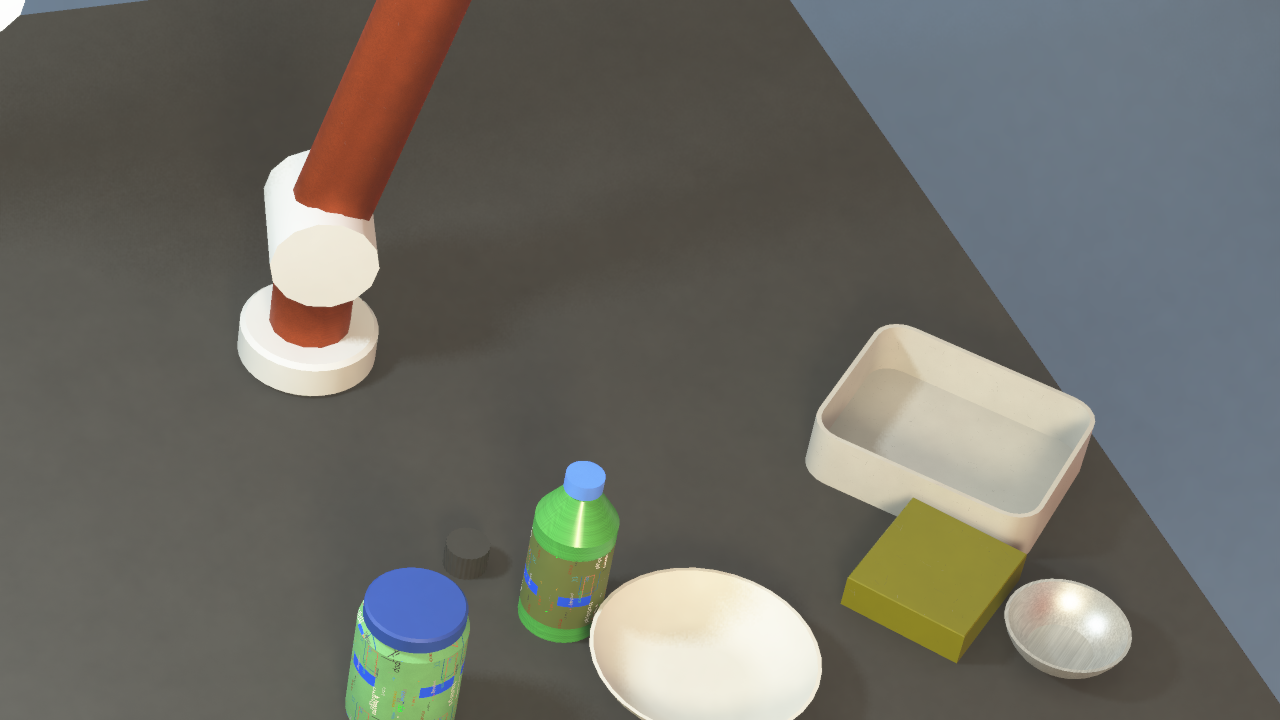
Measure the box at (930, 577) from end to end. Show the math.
Real size ≈ 10.9 cm
Endpoints: (872, 547), (995, 611)
Size in the image = √((995 - 872)² + (611 - 547)²) = 139 px
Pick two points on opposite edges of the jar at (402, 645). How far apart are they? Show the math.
Real size ≈ 8.1 cm
Endpoints: (354, 639), (465, 655)
Size in the image = √((465 - 354)² + (655 - 639)²) = 112 px
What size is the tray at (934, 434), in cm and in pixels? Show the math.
Real size ≈ 20.9 cm
Endpoints: (832, 390), (1066, 491)
Size in the image = √((1066 - 832)² + (491 - 390)²) = 255 px
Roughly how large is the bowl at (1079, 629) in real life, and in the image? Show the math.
Real size ≈ 9.7 cm
Endpoints: (1007, 629), (1130, 629)
Size in the image = 1130 - 1007 = 123 px
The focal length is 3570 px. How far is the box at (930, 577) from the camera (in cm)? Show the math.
Distance from the camera = focal length · real size / size in the image = 3570 · 10.9 / 139 = 279.9 cm
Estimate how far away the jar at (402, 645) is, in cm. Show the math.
Distance from the camera = focal length · real size / size in the image = 3570 · 8.1 / 112 = 258.2 cm
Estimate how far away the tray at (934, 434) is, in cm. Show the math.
Distance from the camera = focal length · real size / size in the image = 3570 · 20.9 / 255 = 292.6 cm
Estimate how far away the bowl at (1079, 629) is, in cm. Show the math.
Distance from the camera = focal length · real size / size in the image = 3570 · 9.7 / 123 = 281.5 cm
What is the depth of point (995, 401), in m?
2.998
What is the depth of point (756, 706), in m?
2.707
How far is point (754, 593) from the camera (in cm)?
275.9
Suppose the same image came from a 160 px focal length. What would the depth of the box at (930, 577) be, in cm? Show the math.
Distance from the camera = focal length · real size / size in the image = 160 · 10.9 / 139 = 12.5 cm
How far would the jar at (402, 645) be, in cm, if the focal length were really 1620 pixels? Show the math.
Distance from the camera = focal length · real size / size in the image = 1620 · 8.1 / 112 = 117.2 cm
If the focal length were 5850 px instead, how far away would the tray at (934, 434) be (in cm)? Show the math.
Distance from the camera = focal length · real size / size in the image = 5850 · 20.9 / 255 = 479.5 cm
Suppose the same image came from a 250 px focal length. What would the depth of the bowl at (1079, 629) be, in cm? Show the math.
Distance from the camera = focal length · real size / size in the image = 250 · 9.7 / 123 = 19.7 cm
